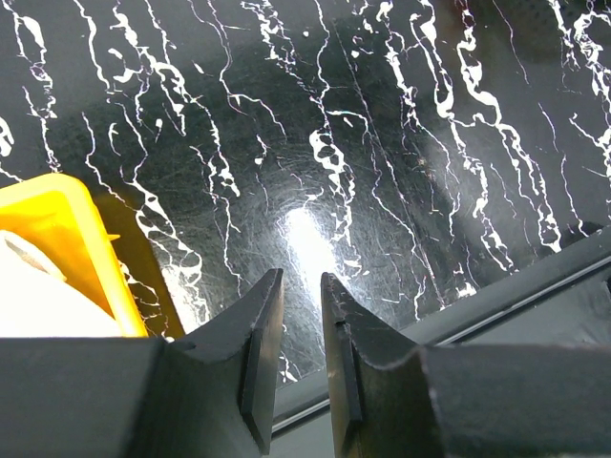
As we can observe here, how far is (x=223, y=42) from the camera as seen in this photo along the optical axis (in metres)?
0.327

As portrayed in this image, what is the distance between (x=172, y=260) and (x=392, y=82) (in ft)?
0.854

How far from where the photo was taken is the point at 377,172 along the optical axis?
350 millimetres

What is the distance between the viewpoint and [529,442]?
0.097 feet

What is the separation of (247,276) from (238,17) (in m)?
0.231

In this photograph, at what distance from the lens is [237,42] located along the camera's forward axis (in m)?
0.329

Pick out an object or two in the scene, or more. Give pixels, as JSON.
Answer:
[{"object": "yellow bin", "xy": [67, 215]}]

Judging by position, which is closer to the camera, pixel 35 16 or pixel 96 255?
pixel 96 255

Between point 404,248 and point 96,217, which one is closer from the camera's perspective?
point 96,217

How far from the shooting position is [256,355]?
0.082 m

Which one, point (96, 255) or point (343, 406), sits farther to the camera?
point (96, 255)

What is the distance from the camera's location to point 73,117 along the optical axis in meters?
0.307

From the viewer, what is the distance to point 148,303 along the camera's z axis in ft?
1.039

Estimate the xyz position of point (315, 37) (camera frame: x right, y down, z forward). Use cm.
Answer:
(0.8, -17.9, 34.0)

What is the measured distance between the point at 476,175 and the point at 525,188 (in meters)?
0.056

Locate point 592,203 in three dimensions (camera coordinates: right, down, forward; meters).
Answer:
(0.301, -0.030, 0.388)

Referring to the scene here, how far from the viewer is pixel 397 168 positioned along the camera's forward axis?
1.158 feet

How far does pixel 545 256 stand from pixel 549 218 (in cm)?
4.0
